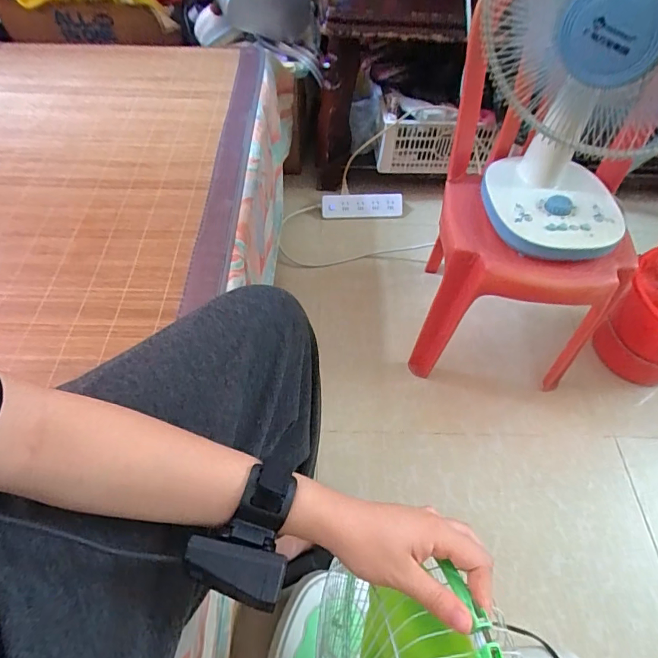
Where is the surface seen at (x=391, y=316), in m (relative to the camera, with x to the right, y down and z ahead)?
(0.149, -0.030, 1.036)

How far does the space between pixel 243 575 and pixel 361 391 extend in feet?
2.100

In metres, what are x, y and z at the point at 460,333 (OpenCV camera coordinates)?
(0.302, 0.010, 1.002)

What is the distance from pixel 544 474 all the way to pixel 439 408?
0.225 meters

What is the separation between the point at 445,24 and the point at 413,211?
43.5 cm

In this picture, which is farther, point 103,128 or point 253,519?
point 103,128

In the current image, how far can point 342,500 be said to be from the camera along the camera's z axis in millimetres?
328

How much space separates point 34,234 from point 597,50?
0.767m

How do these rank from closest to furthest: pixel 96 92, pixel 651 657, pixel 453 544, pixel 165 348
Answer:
pixel 453 544 < pixel 165 348 < pixel 651 657 < pixel 96 92

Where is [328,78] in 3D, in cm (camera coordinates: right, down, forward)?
(-0.1, -58.6, 101.9)

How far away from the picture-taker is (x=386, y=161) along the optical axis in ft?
3.889

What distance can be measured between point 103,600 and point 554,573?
28.67 inches

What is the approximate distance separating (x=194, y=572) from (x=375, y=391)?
0.654m

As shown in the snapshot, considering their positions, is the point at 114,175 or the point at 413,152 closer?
the point at 114,175

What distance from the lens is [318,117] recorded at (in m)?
1.126

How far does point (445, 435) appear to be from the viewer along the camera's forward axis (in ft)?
2.834

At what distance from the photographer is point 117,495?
30.4 cm

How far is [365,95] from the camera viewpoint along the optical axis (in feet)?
3.793

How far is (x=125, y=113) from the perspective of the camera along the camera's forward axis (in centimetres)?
82.5

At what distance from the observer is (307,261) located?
109.6 centimetres

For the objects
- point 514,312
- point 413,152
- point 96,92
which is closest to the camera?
point 96,92

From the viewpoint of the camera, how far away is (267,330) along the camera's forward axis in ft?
1.417

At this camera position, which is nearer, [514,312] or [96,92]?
[96,92]
